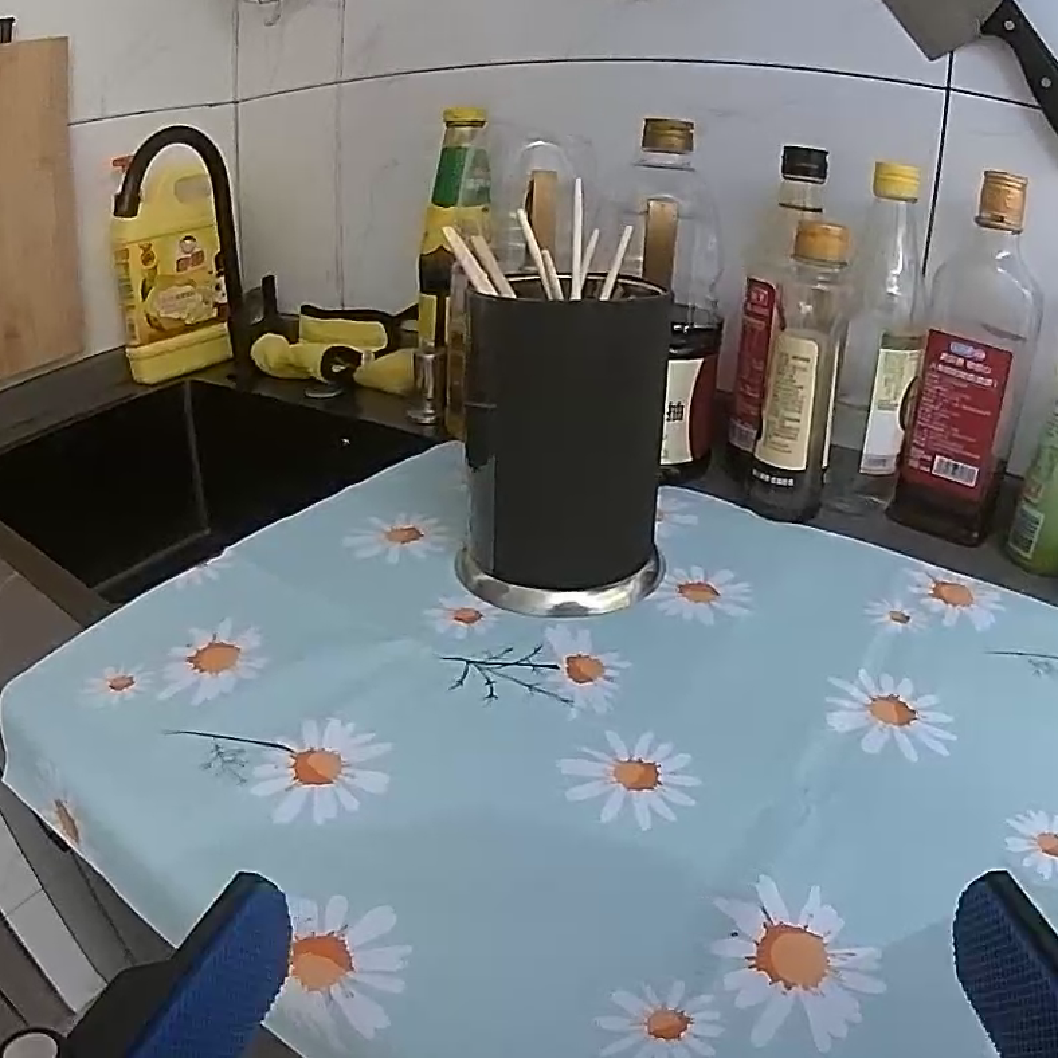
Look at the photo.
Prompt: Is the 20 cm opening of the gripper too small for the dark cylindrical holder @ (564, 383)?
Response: nope

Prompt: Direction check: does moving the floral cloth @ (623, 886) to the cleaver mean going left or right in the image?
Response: right

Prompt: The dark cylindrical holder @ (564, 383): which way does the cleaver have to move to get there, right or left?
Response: left

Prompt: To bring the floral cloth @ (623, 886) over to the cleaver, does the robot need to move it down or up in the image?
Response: up

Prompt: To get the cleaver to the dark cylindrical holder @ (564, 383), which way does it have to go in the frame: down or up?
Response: down

